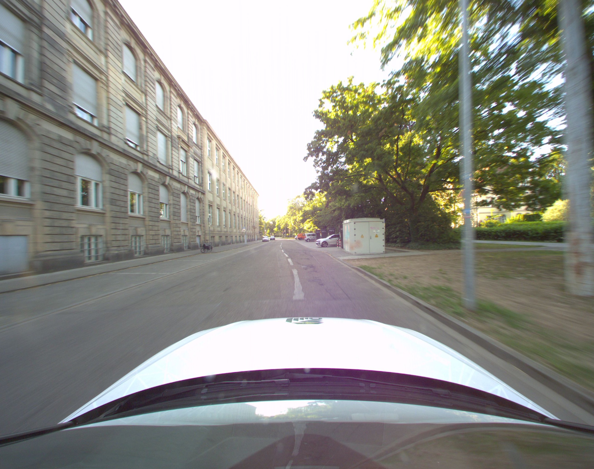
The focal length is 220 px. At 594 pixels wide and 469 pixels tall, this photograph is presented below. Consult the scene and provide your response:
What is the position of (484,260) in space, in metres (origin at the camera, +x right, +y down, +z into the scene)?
(7.01, 1.02, 8.49)

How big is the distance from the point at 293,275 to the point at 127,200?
12.9 metres

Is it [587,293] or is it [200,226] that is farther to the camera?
[200,226]

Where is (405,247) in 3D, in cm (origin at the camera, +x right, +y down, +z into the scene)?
(822, 115, 1757)

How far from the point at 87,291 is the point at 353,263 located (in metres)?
9.96

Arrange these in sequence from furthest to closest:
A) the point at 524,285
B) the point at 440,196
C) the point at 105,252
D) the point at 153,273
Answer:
1. the point at 440,196
2. the point at 105,252
3. the point at 153,273
4. the point at 524,285

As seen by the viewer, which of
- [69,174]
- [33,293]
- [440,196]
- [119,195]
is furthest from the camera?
[440,196]

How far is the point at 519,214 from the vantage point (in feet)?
110

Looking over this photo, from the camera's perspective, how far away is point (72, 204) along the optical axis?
1050cm

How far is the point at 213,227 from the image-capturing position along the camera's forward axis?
100ft

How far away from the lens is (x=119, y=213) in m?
13.5

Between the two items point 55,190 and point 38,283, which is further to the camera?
point 55,190

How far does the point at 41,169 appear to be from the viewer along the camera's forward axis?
30.7ft

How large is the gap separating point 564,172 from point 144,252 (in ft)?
66.7

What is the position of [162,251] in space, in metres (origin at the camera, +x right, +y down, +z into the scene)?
(-11.05, 1.45, 17.66)

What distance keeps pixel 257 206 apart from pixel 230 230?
125 feet

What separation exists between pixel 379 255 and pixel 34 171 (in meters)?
17.0

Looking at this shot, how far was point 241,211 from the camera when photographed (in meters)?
49.7

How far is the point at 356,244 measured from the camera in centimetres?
1513

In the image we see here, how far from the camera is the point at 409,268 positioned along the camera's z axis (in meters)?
8.43

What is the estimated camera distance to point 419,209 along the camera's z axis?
61.6 ft

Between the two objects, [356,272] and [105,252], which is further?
[105,252]

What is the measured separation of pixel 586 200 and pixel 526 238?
2432cm
